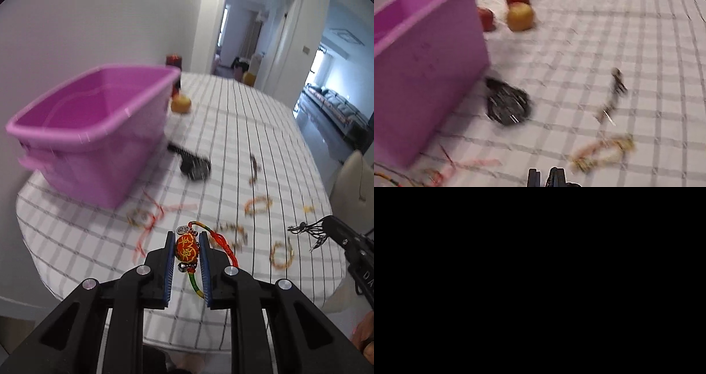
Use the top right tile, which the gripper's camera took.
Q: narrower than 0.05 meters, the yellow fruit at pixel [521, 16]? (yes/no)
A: no
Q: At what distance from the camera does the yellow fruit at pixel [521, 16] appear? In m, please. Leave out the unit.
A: 0.585
